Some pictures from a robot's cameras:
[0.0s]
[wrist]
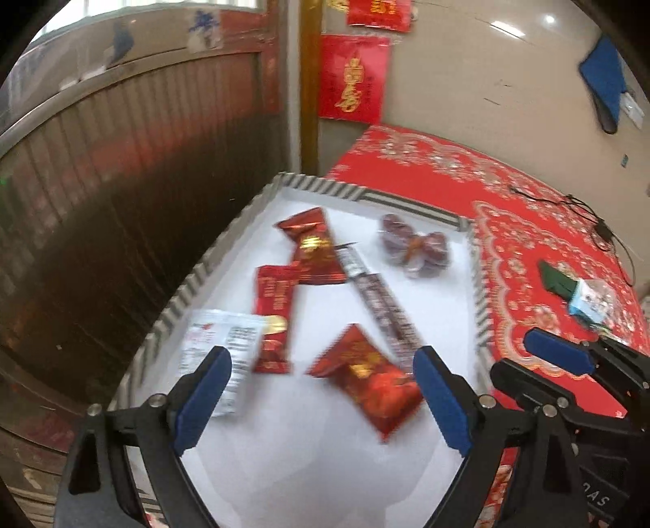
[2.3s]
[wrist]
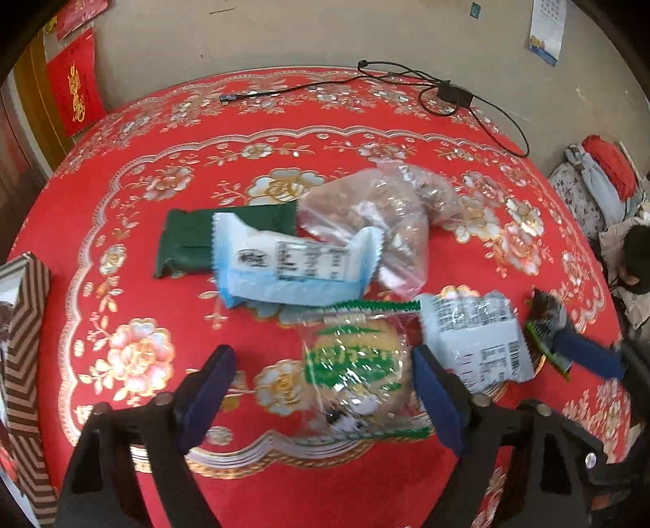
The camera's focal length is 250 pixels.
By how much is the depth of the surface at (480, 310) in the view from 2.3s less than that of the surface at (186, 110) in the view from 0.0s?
146 mm.
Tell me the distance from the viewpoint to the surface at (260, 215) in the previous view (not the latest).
247 mm.
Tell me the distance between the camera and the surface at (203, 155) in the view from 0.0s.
344 mm.
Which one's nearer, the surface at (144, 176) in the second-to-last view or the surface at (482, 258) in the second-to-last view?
The surface at (482, 258) in the second-to-last view.
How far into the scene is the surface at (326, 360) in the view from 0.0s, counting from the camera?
153 mm.
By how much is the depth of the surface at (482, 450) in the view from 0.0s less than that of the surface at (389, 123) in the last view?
207 mm.
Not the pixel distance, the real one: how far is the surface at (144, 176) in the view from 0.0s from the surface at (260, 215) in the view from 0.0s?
184 mm.
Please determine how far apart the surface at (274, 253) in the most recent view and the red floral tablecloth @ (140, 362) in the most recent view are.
101 mm.
